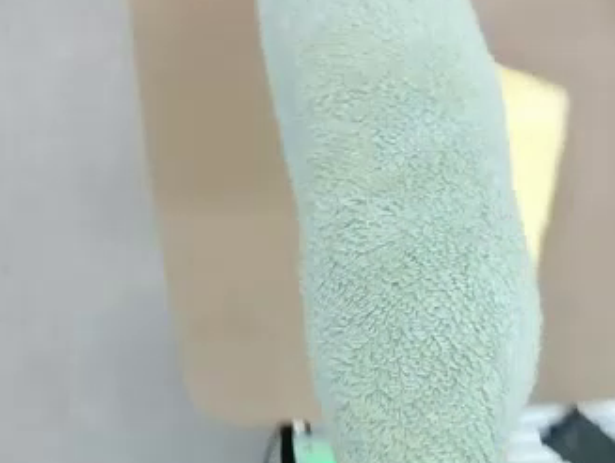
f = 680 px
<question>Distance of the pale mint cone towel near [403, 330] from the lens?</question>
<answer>Looks like 4.8 in.</answer>
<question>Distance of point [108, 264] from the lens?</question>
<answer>Looks like 59.8 in.</answer>
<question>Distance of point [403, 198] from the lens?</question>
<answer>Looks like 5.6 in.</answer>
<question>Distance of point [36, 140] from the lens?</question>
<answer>Looks like 56.2 in.</answer>
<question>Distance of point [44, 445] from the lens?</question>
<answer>Looks like 66.7 in.</answer>
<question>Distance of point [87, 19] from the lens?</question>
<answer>Looks like 53.0 in.</answer>
